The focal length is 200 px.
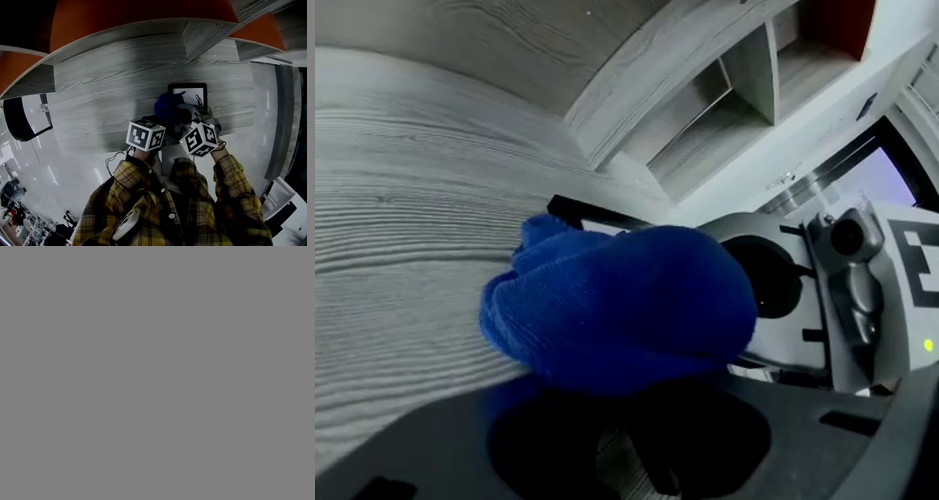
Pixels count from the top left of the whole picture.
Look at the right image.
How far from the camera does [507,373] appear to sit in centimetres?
7.1

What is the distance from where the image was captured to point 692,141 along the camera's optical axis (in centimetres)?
43.0

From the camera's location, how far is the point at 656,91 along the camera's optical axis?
0.655 feet

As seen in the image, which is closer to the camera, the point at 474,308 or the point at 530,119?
the point at 474,308

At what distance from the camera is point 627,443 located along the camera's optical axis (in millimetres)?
91

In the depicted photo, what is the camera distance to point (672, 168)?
18.14 inches

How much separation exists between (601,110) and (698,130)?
27.7 cm

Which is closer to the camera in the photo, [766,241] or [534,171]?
[766,241]

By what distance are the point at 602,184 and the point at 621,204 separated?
34 mm

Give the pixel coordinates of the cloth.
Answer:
(621, 305)

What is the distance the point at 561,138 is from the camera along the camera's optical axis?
242 mm

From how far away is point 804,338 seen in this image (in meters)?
0.08

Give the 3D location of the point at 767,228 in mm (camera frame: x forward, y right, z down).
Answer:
(110, 85, -14)

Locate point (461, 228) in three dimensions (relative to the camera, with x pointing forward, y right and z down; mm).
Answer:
(92, -88, -13)

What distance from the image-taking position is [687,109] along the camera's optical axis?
391 mm

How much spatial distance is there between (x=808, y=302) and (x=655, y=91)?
0.795ft

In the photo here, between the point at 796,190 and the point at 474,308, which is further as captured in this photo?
the point at 796,190

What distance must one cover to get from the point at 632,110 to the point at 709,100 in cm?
29.4
